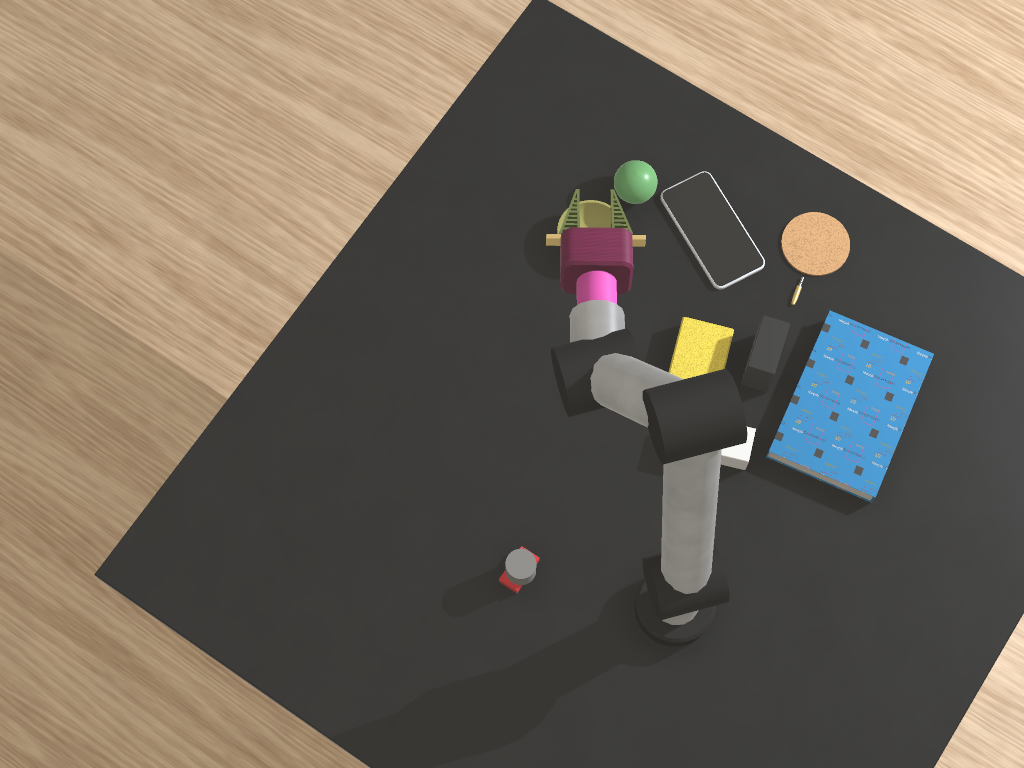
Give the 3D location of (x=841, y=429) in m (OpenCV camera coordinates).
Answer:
(0.408, 0.056, 2.090)

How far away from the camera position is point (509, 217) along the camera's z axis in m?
2.214

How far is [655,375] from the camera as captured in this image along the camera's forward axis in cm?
161.3

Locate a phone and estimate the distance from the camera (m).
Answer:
[712,230], 2.197 m

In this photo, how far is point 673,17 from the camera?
3142mm

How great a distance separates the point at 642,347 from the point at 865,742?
0.557 meters

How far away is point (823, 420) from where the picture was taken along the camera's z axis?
6.869 ft

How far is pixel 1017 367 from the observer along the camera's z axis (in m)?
2.142

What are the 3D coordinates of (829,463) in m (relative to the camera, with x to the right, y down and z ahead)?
(0.390, 0.098, 2.076)

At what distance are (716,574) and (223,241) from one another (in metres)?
1.437

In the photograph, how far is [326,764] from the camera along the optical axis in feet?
8.887

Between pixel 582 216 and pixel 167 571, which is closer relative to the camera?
pixel 167 571

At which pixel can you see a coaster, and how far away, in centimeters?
(815, 244), 219.4 centimeters

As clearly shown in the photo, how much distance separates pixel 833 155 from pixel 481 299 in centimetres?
111.1

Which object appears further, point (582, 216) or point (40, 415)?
point (40, 415)

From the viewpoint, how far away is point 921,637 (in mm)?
2033

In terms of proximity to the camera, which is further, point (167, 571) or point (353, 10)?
point (353, 10)

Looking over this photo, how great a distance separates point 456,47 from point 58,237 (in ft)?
2.630

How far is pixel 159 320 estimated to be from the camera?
295.6 centimetres
